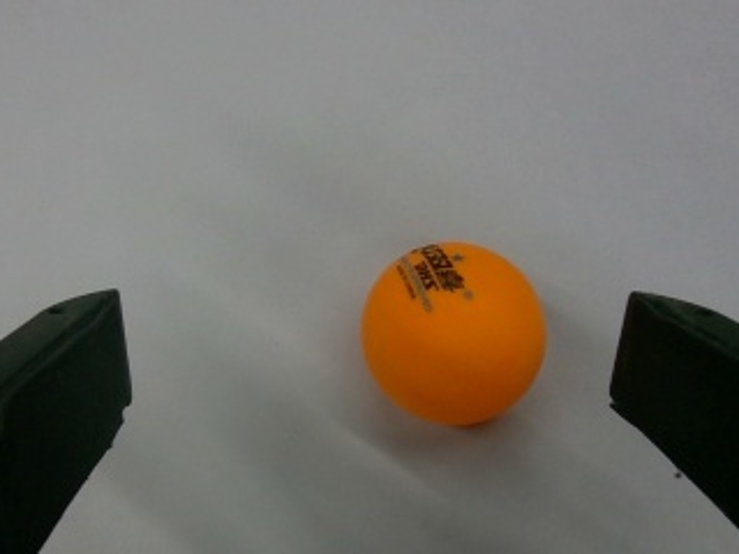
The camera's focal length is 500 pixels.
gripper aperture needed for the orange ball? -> 38 millimetres
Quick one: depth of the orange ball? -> 95 millimetres
